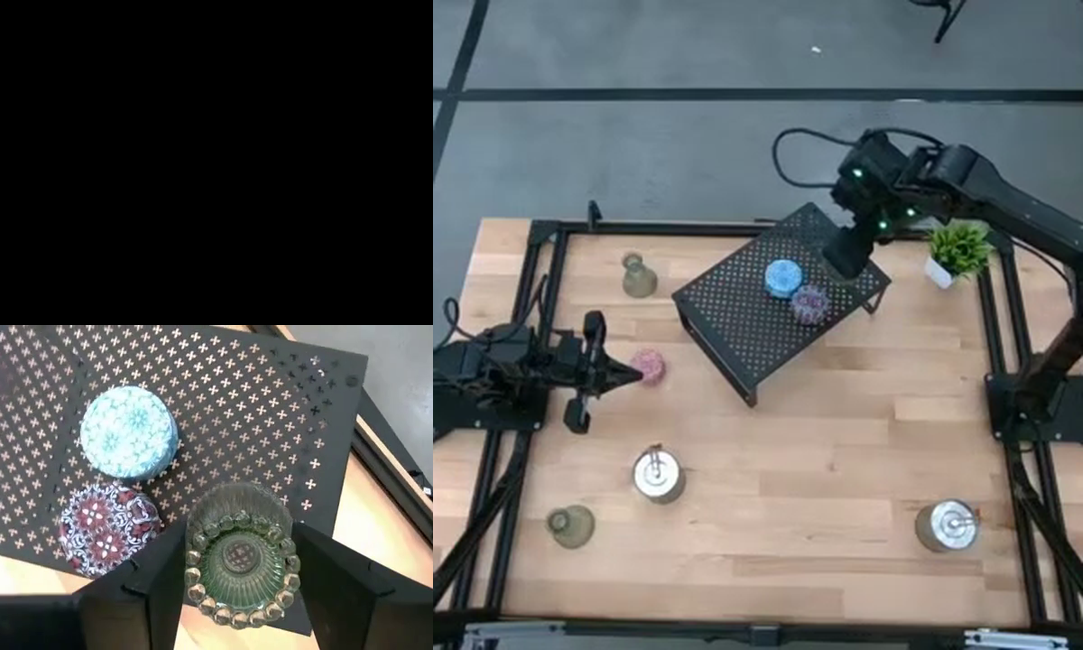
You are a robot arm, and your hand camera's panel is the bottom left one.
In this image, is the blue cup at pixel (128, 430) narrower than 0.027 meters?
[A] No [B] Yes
A
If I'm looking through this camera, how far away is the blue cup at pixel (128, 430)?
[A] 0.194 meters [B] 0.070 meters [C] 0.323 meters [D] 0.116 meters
A
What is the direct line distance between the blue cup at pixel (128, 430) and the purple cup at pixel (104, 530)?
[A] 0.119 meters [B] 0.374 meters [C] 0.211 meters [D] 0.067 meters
D
